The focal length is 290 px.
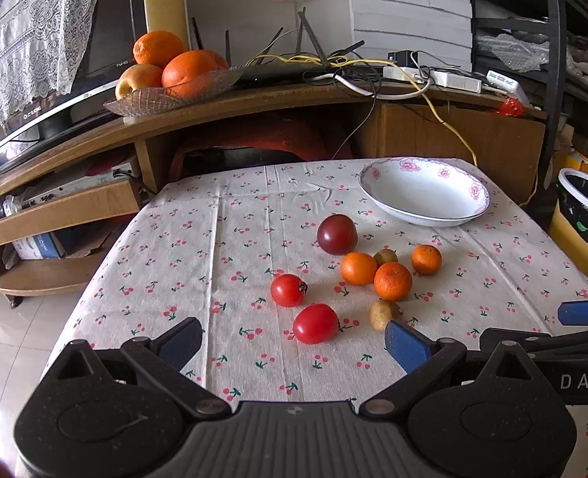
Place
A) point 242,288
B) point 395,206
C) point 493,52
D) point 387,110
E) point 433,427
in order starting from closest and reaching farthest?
point 433,427 → point 242,288 → point 395,206 → point 387,110 → point 493,52

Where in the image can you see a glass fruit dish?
[169,98]

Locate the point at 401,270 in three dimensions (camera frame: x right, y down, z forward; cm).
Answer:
(9.3, 2.7, 23.4)

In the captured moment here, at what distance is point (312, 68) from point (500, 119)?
396 millimetres

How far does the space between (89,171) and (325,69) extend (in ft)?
1.60

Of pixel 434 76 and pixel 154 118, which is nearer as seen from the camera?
pixel 154 118

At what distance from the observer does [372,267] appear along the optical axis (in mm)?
251

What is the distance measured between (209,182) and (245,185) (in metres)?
0.07

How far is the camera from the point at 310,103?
1.403 feet

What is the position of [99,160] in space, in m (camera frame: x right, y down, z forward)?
(-0.377, -0.157, 0.452)

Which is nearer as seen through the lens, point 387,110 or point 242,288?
point 242,288

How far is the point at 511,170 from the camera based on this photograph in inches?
19.55

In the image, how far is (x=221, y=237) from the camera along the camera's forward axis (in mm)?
333

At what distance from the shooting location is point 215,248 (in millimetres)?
316

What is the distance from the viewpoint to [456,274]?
10.20 inches

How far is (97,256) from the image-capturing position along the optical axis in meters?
0.56

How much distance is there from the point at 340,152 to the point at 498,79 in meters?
0.48

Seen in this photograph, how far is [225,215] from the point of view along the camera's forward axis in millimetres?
372
